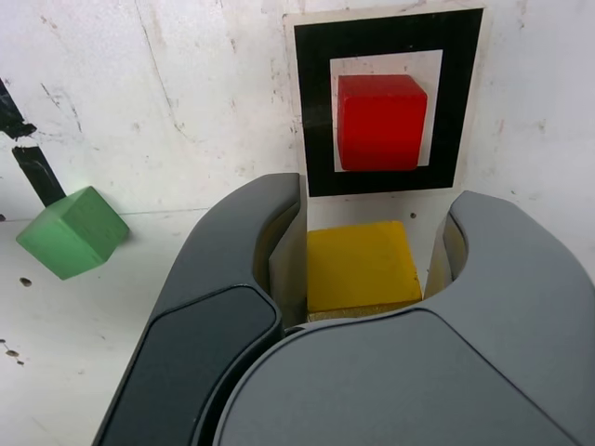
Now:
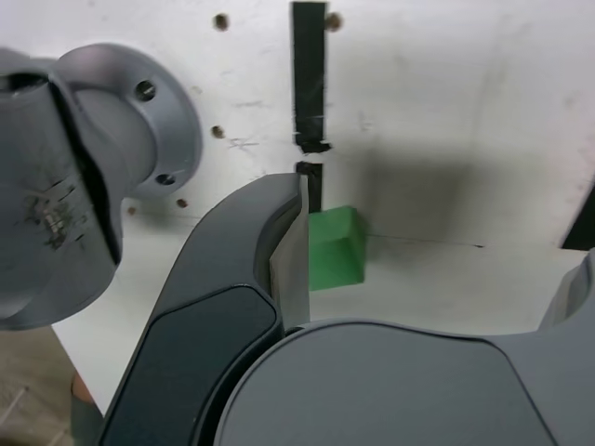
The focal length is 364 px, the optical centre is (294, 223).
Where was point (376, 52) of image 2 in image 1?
[19, 15]
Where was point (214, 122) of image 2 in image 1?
out of view
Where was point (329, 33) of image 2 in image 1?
out of view
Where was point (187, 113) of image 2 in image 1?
out of view
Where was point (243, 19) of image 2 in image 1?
out of view
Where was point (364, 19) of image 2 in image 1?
out of view
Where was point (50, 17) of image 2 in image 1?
out of view
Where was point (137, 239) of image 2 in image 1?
out of view
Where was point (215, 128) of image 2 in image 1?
out of view
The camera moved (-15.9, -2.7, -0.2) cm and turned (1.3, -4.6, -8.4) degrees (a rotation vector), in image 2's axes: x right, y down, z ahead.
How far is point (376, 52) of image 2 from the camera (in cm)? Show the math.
Match in image 1: (19, 15)
Lens distortion: small
Corrected for the turn = (19, 15) rotated by (-1.3, 4.6, 8.4) degrees = (95, 3)
Parallax in x = 95 - 376 = -281 px
Pixels from centre = 95 - 294 = -199 px
Depth = (focal length * move right - pixels from centre * move ahead) / parallax = (364 * (-15.9) - (-199) * (-0.2)) / (-281) = (-5787.6 - 39.8) / (-281) = -5827.4 / (-281) = 20.7 cm
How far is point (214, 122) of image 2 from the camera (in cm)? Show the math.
Match in image 1: out of view, so can't triangulate
Depth ≈ 24.7 cm
